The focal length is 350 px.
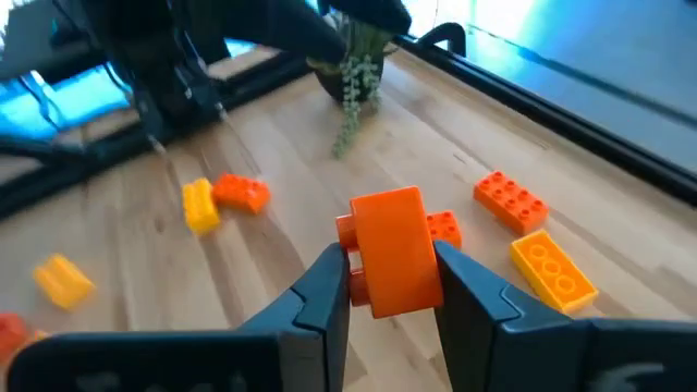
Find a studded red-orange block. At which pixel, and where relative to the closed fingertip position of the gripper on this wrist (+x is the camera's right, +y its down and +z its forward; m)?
(394, 253), offset (0.000, -0.004, -0.017)

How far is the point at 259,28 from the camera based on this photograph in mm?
186

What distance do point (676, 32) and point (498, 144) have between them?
2.356m

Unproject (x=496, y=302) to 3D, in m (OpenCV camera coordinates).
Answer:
(0.027, 0.020, 0.068)

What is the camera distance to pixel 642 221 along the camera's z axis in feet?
1.052

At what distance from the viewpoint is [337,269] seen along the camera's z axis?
8.6 cm

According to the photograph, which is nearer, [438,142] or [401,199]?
[401,199]

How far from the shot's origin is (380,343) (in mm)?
291

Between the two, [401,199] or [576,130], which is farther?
[576,130]

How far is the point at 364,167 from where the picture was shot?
0.427 metres

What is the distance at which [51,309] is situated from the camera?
37.0cm

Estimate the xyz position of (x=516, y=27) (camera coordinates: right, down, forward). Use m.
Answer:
(1.033, -1.084, 2.251)

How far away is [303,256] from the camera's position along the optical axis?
0.359m

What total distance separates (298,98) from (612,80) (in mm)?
1889

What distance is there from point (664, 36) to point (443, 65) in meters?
2.203

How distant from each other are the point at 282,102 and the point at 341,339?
1.678ft

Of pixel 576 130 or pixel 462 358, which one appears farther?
pixel 576 130

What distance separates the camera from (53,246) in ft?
1.422
